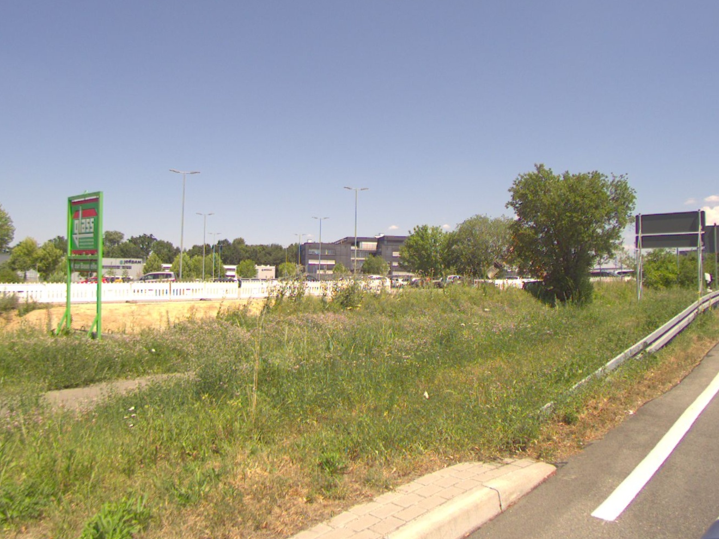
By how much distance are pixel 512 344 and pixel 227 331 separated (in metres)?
6.77

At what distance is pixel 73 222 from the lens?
12.6m

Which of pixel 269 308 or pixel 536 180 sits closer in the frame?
pixel 269 308

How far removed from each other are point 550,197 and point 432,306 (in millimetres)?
12148

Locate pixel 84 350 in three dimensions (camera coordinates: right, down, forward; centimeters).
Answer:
(-537, 154, 1010)

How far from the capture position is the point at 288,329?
577 inches

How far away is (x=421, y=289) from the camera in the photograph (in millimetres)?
23245

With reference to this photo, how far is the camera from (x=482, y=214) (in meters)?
67.0

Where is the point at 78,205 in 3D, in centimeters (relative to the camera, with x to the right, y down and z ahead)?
(-683, -148, 1245)

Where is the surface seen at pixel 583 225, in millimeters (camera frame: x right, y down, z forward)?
(11818, -2291, 30280)

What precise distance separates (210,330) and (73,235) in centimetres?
406

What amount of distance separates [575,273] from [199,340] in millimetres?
25985

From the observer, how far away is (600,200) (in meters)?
30.3

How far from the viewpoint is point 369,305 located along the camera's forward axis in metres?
19.2

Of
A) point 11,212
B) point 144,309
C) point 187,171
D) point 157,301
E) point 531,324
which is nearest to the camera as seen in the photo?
point 531,324

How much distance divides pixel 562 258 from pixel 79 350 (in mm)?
29328

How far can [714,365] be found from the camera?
8.79m

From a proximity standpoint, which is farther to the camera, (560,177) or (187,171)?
(187,171)

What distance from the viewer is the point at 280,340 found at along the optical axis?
14.2 meters

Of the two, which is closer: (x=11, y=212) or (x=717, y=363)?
(x=717, y=363)

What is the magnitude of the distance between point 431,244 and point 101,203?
226 ft

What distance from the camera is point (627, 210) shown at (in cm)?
3098

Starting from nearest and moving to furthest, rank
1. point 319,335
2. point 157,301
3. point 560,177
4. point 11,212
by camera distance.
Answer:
1. point 319,335
2. point 157,301
3. point 560,177
4. point 11,212
